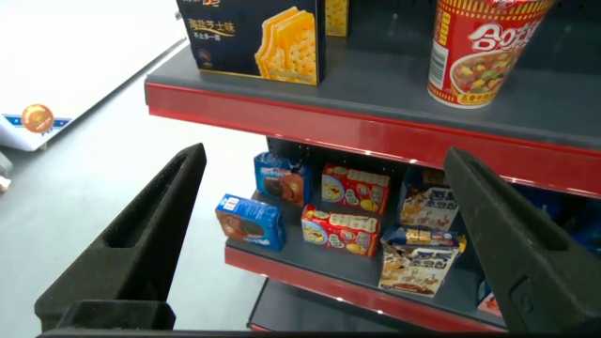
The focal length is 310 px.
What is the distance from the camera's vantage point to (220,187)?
5.201ft

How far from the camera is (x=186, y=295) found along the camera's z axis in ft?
3.96

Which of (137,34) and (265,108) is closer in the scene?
(265,108)

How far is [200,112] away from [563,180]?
380 mm

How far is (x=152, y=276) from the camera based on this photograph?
8.4 cm

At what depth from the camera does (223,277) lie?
1.27 m

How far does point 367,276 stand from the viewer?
1.975ft

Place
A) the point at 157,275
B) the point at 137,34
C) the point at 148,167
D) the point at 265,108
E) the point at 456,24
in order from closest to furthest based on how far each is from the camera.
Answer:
the point at 157,275
the point at 456,24
the point at 265,108
the point at 148,167
the point at 137,34

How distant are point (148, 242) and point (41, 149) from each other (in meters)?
2.36

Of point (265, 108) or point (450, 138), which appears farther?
point (265, 108)

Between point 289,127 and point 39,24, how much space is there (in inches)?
89.08

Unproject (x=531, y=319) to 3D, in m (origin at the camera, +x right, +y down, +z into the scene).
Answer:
(0.059, 0.037, 0.076)

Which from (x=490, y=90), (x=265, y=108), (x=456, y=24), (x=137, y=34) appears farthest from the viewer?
(x=137, y=34)

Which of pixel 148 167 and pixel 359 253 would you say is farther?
pixel 148 167

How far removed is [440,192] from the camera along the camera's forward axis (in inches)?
22.11

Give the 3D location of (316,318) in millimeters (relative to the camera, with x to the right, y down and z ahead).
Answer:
(52, 414, 874)

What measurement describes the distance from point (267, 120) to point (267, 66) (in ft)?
0.21

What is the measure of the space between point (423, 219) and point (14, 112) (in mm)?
2237

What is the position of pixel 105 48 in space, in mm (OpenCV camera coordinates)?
(-1360, -883, 2155)

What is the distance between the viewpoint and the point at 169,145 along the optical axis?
1.84 m

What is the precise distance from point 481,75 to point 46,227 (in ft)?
6.24

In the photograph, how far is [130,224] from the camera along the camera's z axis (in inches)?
3.47

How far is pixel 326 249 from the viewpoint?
2.141 feet
